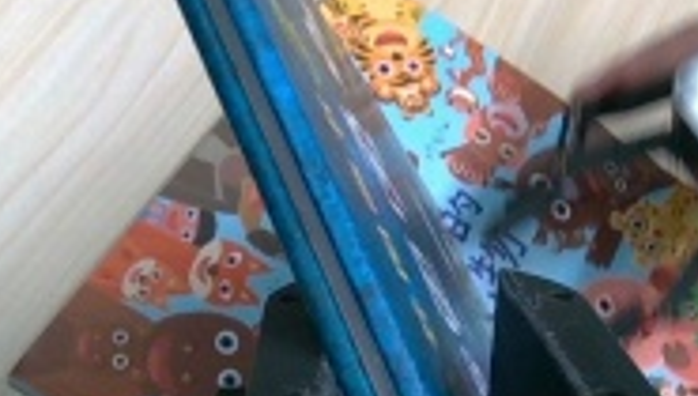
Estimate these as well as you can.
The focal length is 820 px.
How far back from the lens is the spot at pixel 409,13?
The camera is 0.428 m from the spot at pixel 409,13.

The spot at pixel 73,141 further away than the spot at pixel 613,386? Write 1 for yes and 0 for no.
1

camera to the spot at pixel 115,24 distance pls
That's 0.419 m.

Depth to the spot at pixel 522,39, please.
The camera is 0.478 m from the spot at pixel 522,39.

Quick one: depth of the spot at pixel 122,239?
It's about 0.335 m away.

I'd like the distance from the camera to the spot at pixel 69,360.
About 0.308 m from the camera.

